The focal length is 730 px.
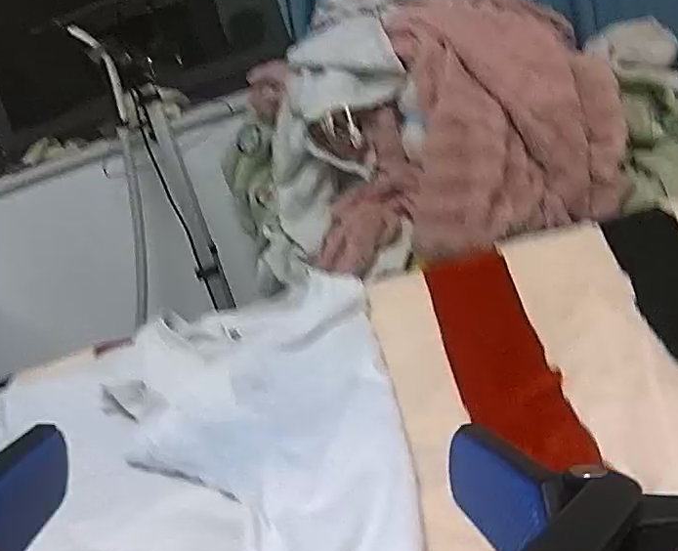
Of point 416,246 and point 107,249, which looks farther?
point 107,249

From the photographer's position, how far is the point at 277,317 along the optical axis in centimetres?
77.8

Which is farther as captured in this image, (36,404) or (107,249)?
(107,249)

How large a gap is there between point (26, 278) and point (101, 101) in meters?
0.554

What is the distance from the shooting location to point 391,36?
1.351m

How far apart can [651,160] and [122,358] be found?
1103mm

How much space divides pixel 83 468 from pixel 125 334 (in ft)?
4.681

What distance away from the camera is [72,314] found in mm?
1969

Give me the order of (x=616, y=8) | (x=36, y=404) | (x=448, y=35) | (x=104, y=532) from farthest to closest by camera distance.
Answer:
(x=616, y=8)
(x=448, y=35)
(x=36, y=404)
(x=104, y=532)

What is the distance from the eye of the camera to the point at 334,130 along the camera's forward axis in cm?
136.9

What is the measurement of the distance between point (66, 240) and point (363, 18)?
1.043m

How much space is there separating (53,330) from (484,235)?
52.05 inches

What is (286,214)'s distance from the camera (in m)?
1.474

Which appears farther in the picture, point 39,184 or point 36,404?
point 39,184

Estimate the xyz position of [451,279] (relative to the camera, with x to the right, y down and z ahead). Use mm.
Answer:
(124, 5, 792)

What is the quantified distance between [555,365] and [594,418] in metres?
0.084

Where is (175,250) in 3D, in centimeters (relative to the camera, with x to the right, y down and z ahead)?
(-41.3, -6.3, 180.8)

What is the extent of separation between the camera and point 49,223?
190.7cm

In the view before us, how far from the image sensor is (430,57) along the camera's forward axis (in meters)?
1.290

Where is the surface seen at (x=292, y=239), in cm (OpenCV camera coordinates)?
(-9.3, -7.2, 146.4)

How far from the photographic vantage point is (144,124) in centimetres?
158.1

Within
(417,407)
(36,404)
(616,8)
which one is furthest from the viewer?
(616,8)

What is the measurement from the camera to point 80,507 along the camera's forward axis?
0.553 meters
